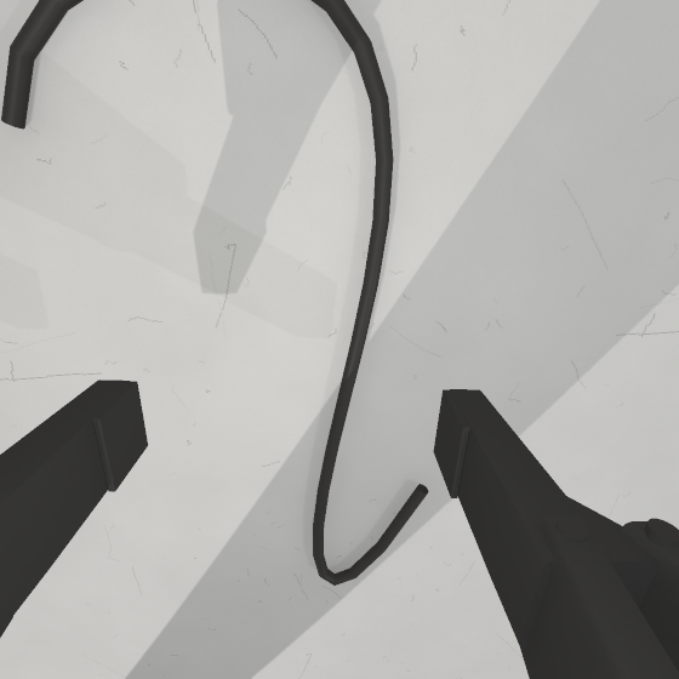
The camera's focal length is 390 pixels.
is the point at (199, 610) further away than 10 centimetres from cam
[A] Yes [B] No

A

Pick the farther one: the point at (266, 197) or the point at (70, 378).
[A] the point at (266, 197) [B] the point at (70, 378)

B

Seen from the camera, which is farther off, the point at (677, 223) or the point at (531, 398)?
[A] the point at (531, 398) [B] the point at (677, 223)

A

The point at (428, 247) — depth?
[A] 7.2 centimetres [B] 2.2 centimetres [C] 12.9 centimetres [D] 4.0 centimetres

C

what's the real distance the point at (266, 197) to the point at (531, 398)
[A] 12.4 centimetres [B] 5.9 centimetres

A

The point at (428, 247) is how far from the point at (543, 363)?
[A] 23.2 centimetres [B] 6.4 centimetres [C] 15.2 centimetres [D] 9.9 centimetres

B

